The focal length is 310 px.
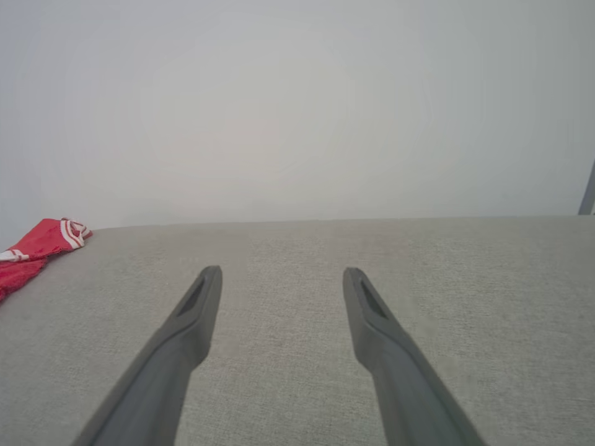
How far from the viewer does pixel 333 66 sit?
19.52 inches

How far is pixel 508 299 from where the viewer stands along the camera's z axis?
0.26 m

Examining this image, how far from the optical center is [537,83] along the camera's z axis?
1.487ft

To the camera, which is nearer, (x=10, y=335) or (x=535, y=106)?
(x=10, y=335)

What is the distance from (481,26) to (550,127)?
0.608 ft

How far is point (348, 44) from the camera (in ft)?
1.56

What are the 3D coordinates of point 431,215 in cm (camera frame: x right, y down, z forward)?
(24.4, -1.4, 57.7)

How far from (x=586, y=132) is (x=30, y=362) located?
2.528 feet

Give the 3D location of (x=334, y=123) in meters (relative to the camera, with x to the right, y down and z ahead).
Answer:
(0.064, -0.173, 0.537)

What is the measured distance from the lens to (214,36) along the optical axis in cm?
50.8

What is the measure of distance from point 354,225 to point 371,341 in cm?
34.3

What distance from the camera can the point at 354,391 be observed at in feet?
0.70

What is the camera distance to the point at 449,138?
1.681ft

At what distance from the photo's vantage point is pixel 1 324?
0.34 meters

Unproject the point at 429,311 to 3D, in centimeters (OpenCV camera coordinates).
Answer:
(10.9, 7.3, 26.2)

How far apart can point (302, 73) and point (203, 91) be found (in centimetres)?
18.7

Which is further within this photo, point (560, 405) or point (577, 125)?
point (577, 125)

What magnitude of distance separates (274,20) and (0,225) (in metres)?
0.93

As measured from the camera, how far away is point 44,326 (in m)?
0.32

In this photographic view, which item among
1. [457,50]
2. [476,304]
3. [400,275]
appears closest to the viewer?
[476,304]

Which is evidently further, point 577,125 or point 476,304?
point 577,125

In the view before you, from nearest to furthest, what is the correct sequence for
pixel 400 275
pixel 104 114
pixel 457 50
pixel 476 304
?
pixel 476 304 < pixel 400 275 < pixel 457 50 < pixel 104 114

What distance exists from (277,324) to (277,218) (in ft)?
1.28
